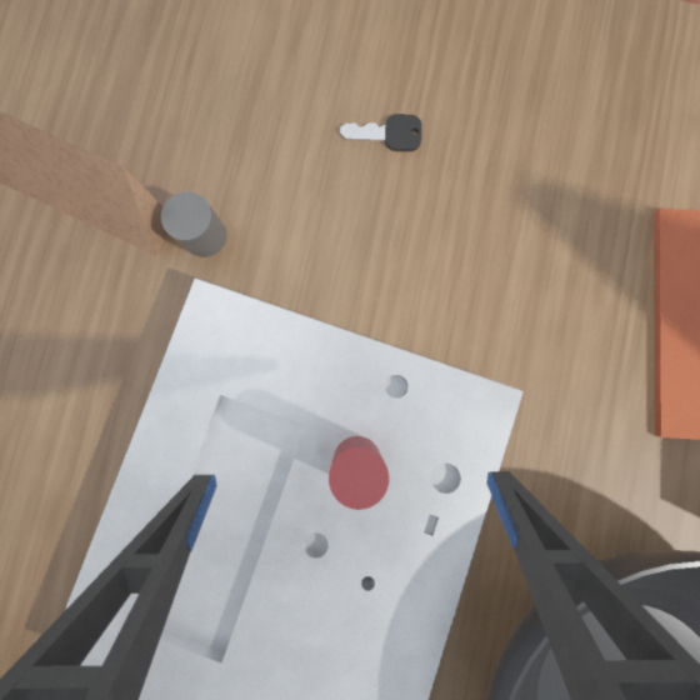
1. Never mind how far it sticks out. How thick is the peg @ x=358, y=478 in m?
0.021 meters
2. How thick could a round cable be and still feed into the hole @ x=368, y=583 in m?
0.006 meters
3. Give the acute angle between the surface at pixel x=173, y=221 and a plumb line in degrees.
90 degrees
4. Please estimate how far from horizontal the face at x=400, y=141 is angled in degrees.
2 degrees
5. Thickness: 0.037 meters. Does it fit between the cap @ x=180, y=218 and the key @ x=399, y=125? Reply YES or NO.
YES
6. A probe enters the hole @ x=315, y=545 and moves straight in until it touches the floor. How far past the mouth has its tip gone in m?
0.006 meters
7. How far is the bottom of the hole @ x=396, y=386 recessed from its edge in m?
0.007 meters
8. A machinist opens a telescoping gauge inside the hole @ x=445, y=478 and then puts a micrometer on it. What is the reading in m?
0.013 meters
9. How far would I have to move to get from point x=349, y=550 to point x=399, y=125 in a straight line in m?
0.201 meters
